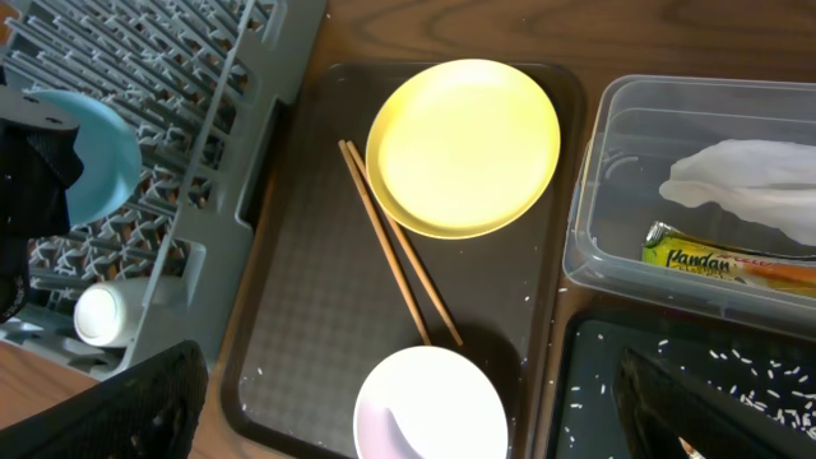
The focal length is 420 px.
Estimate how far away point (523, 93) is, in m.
0.398
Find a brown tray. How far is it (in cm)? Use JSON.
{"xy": [329, 323], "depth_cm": 40.7}
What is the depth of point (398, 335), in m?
0.382
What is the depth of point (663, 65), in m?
0.376
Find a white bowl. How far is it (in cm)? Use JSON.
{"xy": [429, 412], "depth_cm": 34.6}
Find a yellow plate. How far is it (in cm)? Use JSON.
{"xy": [463, 145], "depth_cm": 41.1}
